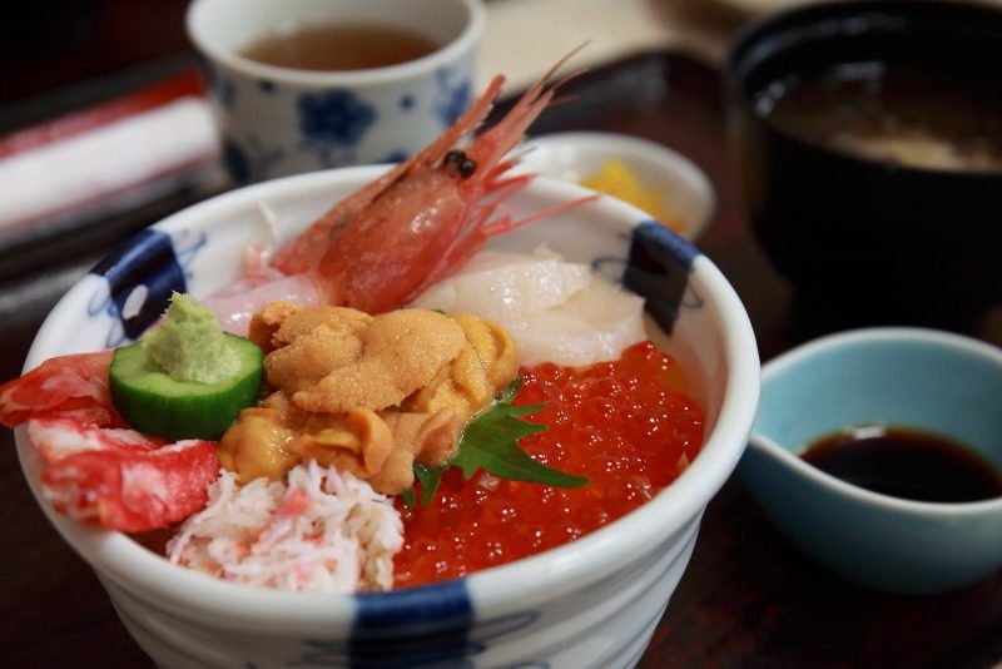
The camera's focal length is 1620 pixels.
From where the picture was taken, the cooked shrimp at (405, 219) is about 32.8 cm away.
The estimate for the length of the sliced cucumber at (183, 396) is 2.5 cm.
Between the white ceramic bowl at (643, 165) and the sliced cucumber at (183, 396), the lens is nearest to the sliced cucumber.
